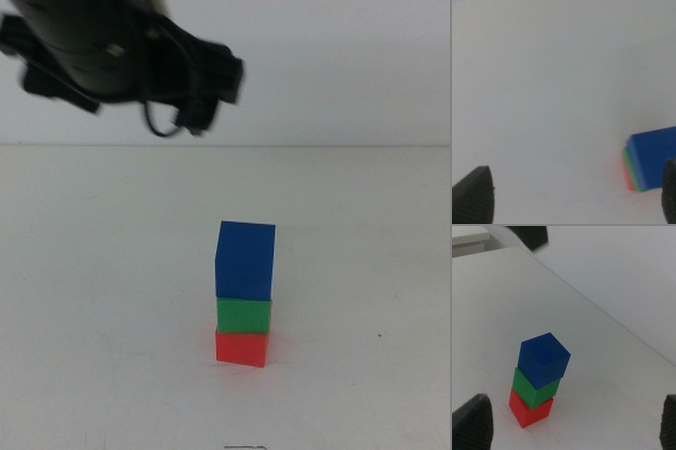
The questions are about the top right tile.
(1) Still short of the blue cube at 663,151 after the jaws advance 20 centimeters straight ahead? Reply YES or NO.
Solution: NO
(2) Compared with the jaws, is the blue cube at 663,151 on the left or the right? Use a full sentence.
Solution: Aligning the TCP with the blue cube at 663,151 requires a shift to the right.
